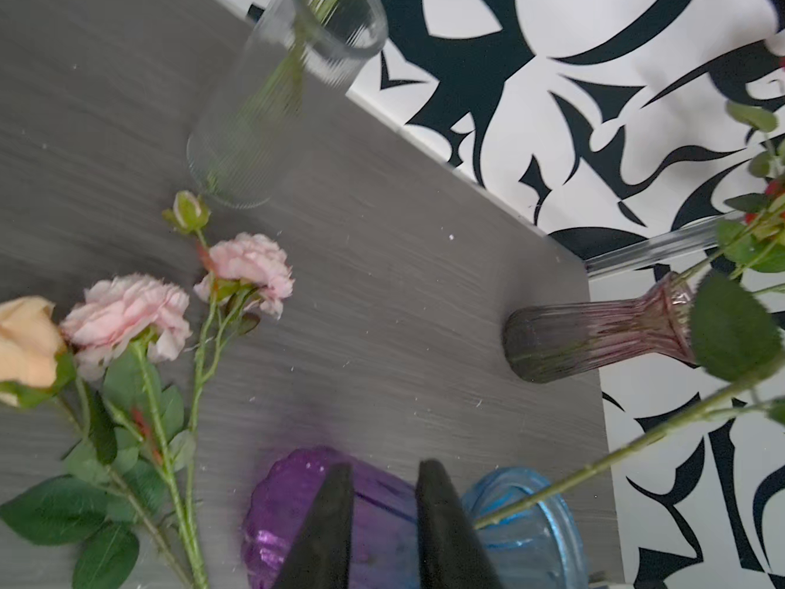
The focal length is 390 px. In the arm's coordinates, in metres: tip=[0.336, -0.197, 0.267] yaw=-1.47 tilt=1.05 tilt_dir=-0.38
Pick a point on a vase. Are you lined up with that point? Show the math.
Vase: at (303, 58)
Spot straight below the gripper: (156, 462)
Offset right in the picture ≈ 0.010 m
Offset up in the picture ≈ 0.216 m
Picture right, in the arm's axes = (cos(yaw), sin(yaw)) = (cos(-1.47), sin(-1.47)) = (0.101, -0.995)
Picture up, in the arm's axes = (-sin(yaw), cos(yaw)) = (0.995, 0.101)
Move = offset right * picture right + offset up * picture up = 0.010 * (0.101, -0.995) + 0.216 * (0.995, 0.101) = (0.216, 0.012) m
Target = tip + move = (0.336, -0.197) + (0.216, 0.012) = (0.552, -0.185) m
Length of the move = sqrt(0.216^2 + 0.012^2) = 0.216 m
Lined up (within 0.02 m)? 0.216 >= 0.02, so no
